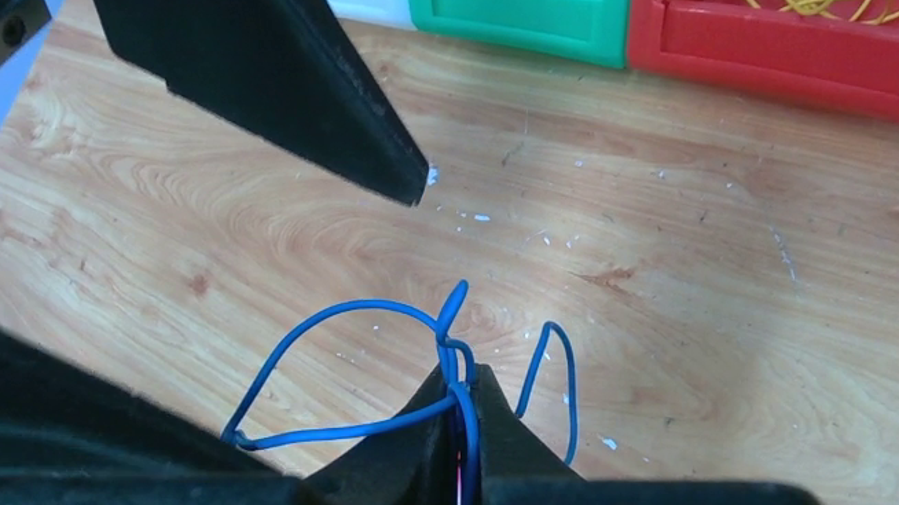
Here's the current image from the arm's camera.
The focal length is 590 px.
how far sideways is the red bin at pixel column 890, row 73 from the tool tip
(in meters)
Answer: Right: 0.142 meters
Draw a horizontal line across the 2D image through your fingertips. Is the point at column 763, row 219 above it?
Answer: Yes
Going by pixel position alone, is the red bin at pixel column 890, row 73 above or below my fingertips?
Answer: Above
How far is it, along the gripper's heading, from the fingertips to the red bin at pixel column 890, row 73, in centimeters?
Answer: Approx. 10.6 centimeters
